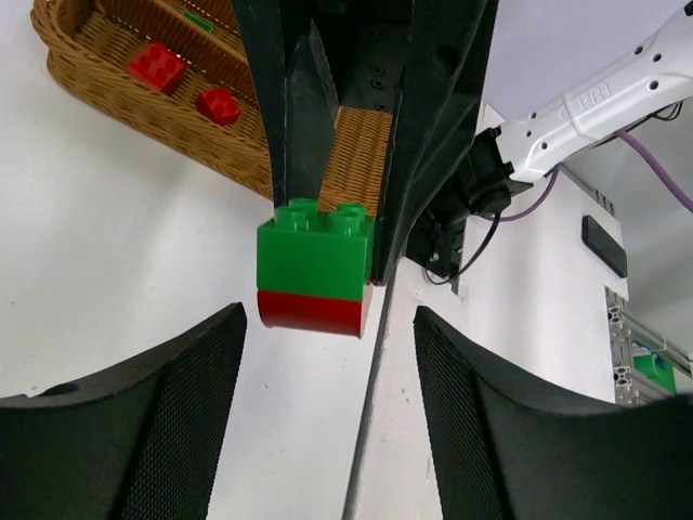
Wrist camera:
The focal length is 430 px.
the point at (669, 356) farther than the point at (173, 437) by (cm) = 77.4
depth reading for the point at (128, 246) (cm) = 36.5
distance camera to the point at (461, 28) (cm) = 10.8
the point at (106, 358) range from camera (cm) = 33.0
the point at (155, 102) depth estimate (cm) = 35.4
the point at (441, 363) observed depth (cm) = 10.7
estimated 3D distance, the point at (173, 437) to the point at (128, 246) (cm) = 31.9
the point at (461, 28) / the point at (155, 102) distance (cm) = 32.0
